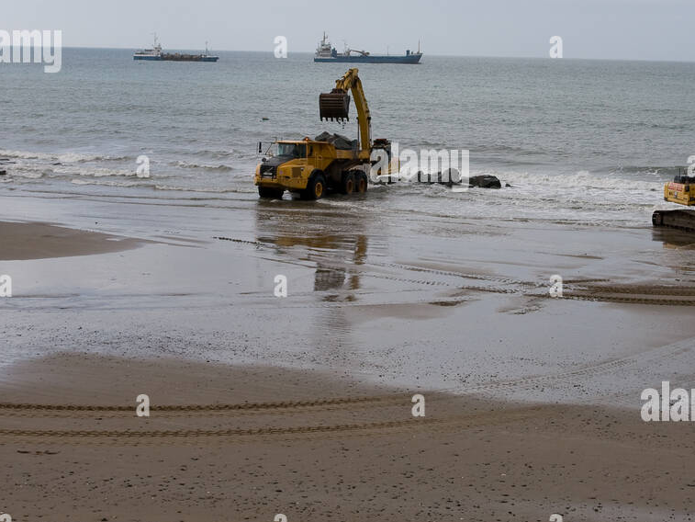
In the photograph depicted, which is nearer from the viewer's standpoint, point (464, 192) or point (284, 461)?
point (284, 461)

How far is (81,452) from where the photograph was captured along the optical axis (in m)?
9.74

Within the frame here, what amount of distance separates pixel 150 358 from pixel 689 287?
433 inches

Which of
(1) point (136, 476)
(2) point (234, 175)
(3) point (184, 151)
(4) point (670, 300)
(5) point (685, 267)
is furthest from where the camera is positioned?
(3) point (184, 151)

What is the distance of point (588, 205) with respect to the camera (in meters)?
33.8

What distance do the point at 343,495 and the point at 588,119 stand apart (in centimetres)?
6929

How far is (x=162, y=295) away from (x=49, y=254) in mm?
4968

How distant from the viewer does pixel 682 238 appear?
26289 mm

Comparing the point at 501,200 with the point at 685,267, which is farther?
the point at 501,200

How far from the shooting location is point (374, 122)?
73.5 metres

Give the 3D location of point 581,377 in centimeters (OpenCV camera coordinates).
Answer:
(295, 147, 1276)

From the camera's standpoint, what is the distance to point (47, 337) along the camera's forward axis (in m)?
14.2

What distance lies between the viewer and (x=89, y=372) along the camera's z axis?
1254cm

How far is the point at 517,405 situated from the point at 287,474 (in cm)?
331

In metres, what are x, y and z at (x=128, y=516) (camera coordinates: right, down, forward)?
(-1.70, 1.99, 8.19)

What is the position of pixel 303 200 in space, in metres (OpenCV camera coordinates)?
(-1.42, -1.96, 33.19)

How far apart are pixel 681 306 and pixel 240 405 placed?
31.1 ft

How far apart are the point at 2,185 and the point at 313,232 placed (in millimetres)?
16754

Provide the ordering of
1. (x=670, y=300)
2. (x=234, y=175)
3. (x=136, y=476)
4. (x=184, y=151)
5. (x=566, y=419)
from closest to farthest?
(x=136, y=476) < (x=566, y=419) < (x=670, y=300) < (x=234, y=175) < (x=184, y=151)

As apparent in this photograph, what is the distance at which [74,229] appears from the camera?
2518 centimetres

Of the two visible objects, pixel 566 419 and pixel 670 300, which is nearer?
pixel 566 419

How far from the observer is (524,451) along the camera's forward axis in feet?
32.6

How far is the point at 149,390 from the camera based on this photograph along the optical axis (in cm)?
1189
